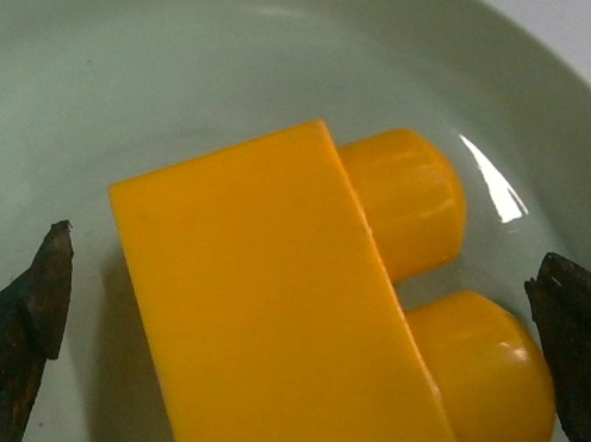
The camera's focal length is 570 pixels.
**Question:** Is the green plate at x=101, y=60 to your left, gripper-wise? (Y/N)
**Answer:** Y

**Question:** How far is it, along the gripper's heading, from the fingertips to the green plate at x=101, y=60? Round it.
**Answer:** 0.05 m

